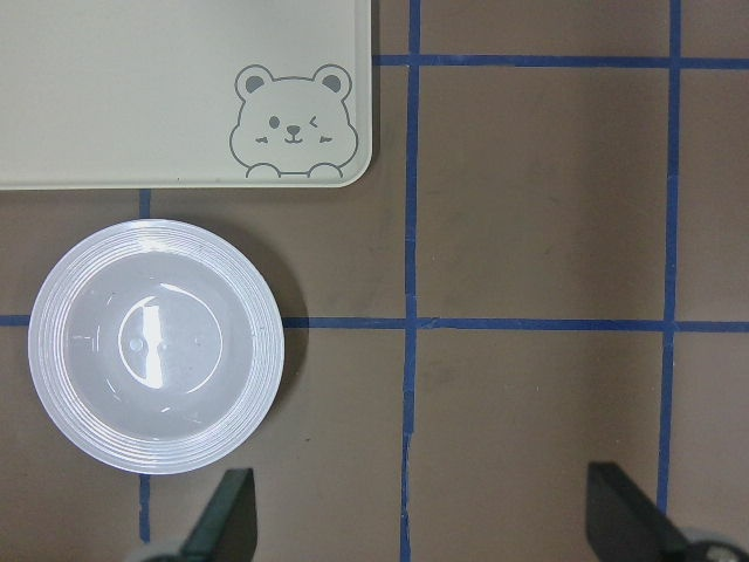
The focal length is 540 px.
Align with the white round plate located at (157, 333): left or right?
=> left
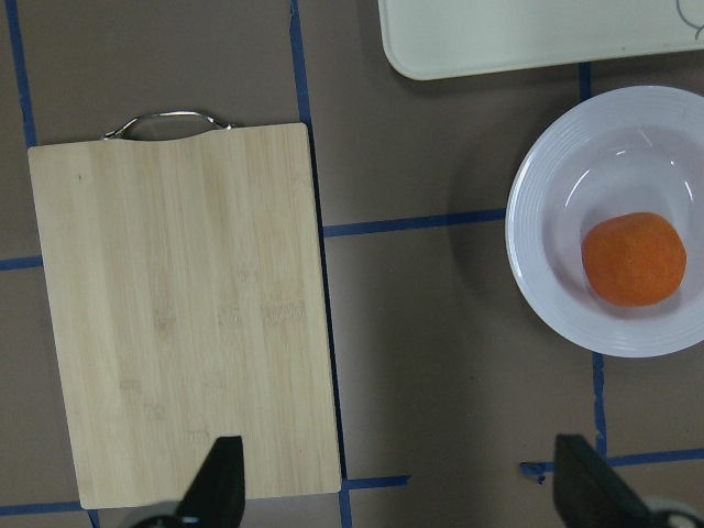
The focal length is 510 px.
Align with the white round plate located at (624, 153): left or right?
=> right
